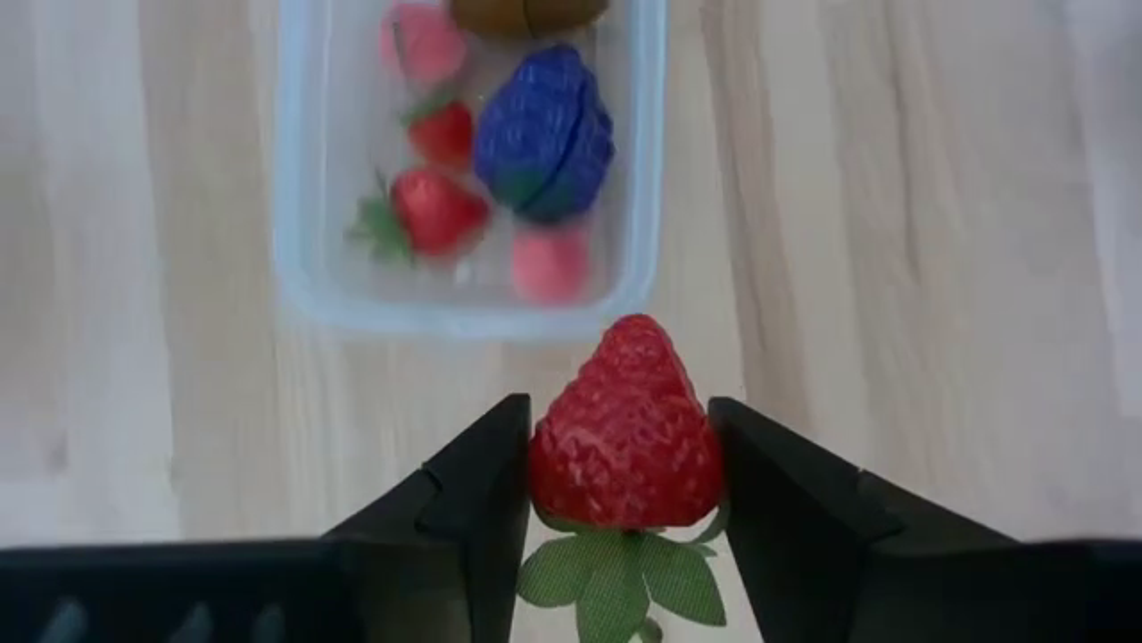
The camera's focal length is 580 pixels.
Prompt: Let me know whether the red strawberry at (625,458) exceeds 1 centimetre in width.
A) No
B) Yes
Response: B

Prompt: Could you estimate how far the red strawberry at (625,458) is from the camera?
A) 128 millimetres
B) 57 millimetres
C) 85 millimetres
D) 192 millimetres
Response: C

